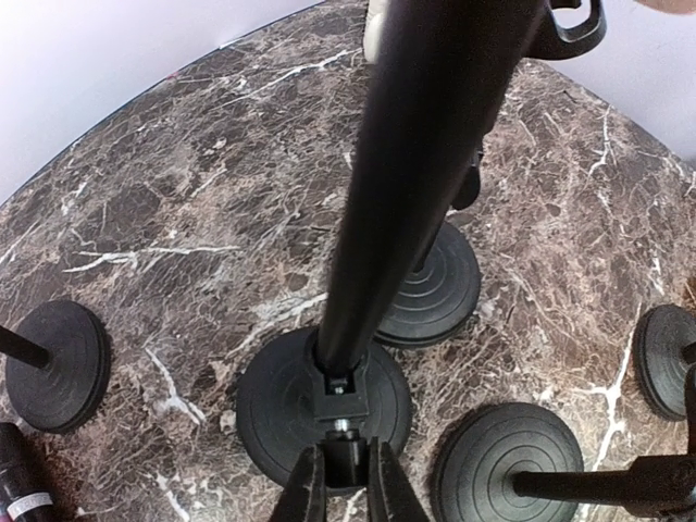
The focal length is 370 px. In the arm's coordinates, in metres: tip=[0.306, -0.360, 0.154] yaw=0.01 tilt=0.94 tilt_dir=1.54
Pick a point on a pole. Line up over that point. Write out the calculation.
Pole: at (25, 347)
Spot straight below the gripper: (336, 459)
Error right in the image: about -0.220 m
Error up in the image: about 0.048 m
Image right, in the arm's axes = (cos(yaw), sin(yaw)) = (cos(0.01), sin(0.01)) = (1.000, 0.010)
Image up, in the arm's axes = (-sin(yaw), cos(yaw)) = (-0.010, 1.000)
Move = error right * image right + error up * image up = -0.220 * (1.000, 0.010) + 0.048 * (-0.010, 1.000) = (-0.220, 0.046) m
New position = tip + move = (0.306, -0.360) + (-0.220, 0.046) = (0.086, -0.314) m
Distance to move = sqrt((-0.220)^2 + 0.046^2) = 0.225 m
Lined up to begin with (within 0.02 m)? 0.225 >= 0.02, so no
